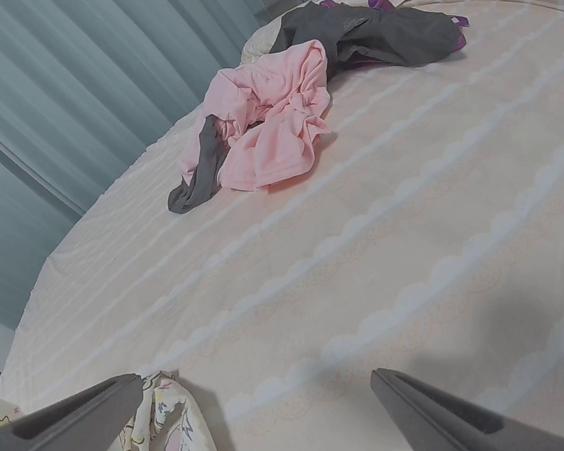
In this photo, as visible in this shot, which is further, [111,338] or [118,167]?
[118,167]

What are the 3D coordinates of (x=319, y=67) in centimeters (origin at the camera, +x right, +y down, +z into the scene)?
(6.0, -23.9, 35.8)

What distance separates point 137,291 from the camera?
0.326m

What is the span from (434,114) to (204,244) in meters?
0.309

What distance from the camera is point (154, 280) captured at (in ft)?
1.047

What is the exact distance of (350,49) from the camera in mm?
354

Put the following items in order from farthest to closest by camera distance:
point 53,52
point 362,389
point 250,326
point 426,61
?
point 53,52, point 426,61, point 250,326, point 362,389

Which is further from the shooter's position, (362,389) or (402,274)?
(402,274)

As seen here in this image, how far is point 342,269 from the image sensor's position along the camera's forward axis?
0.194 meters

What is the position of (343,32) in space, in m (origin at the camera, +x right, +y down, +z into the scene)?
(0.096, -0.282, 0.327)

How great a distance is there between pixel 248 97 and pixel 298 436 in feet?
1.358

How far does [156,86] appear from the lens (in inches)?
47.11

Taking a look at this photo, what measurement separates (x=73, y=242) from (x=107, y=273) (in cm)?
66.6

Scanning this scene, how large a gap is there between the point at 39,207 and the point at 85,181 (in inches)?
15.00

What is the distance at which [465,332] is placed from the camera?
0.125m

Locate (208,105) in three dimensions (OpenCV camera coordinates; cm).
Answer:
(-11.5, -19.9, 39.0)

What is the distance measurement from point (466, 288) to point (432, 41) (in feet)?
1.131

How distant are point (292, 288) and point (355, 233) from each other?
68 mm

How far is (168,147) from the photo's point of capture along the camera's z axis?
0.808m

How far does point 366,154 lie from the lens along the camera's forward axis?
0.867 feet

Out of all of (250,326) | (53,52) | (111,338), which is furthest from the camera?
(53,52)

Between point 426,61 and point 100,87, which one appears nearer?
point 426,61

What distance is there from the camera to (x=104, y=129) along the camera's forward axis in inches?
46.54
